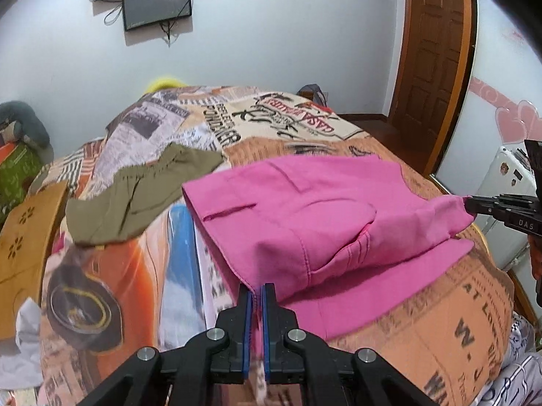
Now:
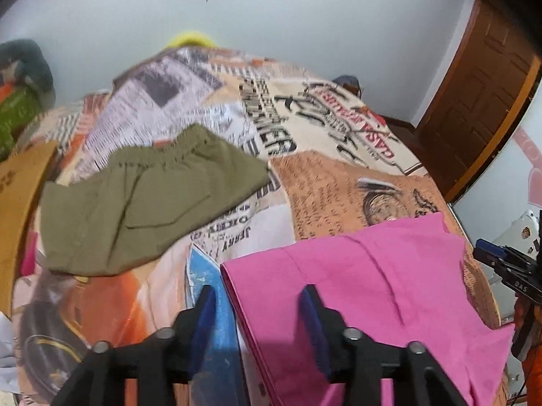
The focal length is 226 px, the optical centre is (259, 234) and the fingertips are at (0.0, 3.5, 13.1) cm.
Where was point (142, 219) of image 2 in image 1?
[142, 205]
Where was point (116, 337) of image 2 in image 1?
[122, 272]
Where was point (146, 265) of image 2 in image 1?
[145, 228]
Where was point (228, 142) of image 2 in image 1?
[197, 149]
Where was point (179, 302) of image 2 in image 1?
[164, 234]
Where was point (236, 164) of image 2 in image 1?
[202, 159]
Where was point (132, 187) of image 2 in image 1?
[133, 190]
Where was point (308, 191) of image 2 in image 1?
[244, 156]
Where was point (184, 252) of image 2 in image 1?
[168, 210]
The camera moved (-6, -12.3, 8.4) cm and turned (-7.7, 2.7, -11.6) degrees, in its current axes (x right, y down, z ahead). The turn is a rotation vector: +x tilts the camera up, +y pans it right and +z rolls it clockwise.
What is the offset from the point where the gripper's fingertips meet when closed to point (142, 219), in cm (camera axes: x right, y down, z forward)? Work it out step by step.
Match in image 1: (142, 205)
Lens distortion: too large to triangulate
Depth ≈ 25.8 cm
Right of the camera ≈ -14.7 cm
Down from the camera ≈ -2.0 cm
From the fingertips = (right, down, depth) − fingertips = (-14.7, -2.0, 25.8) − (0.0, 3.5, 13.1) = (-14.7, -5.5, 12.7) cm
If I closed now, would that point be between the fingertips? no
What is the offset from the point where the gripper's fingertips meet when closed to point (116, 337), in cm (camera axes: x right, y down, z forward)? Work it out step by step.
Match in image 1: (122, 272)
Lens distortion: too large to triangulate
Depth ≈ 17.2 cm
Right of the camera ≈ -14.0 cm
Down from the camera ≈ 10.1 cm
From the fingertips = (right, down, depth) − fingertips = (-14.0, 10.1, 17.2) − (0.0, 3.5, 13.1) = (-14.0, 6.6, 4.1) cm
If I closed now, would that point be between the fingertips? no
